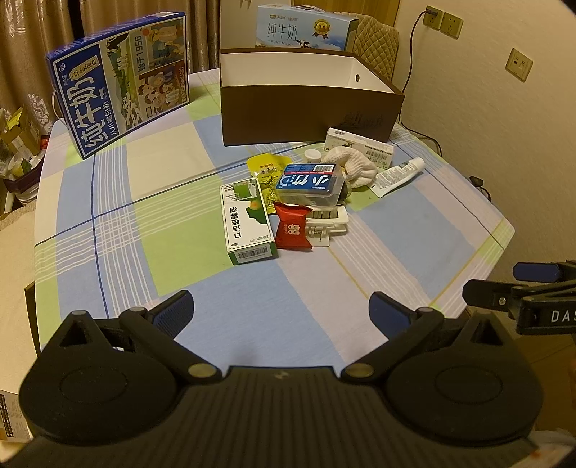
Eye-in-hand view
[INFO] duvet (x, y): No duvet in view.
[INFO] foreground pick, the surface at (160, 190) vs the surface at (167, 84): The surface at (160, 190).
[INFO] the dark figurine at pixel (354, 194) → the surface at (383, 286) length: Dark figurine not found.
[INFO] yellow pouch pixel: (264, 169)
